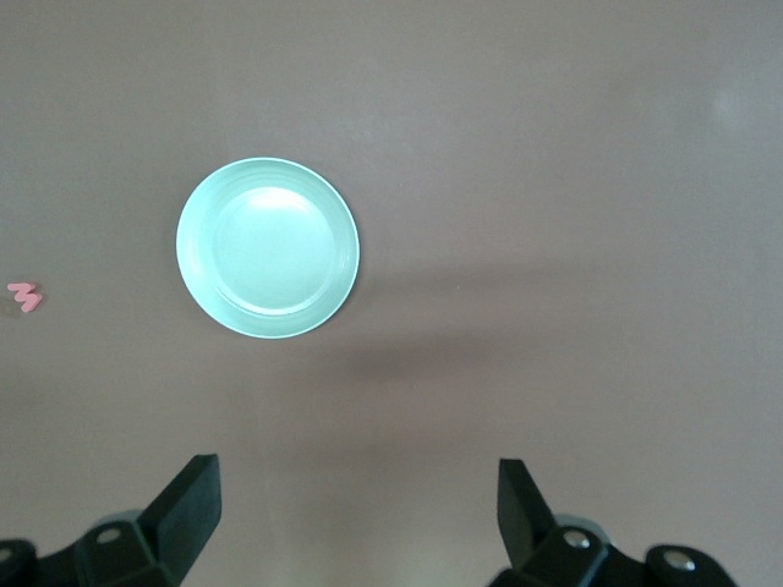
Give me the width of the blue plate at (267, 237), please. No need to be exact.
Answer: 0.20 m
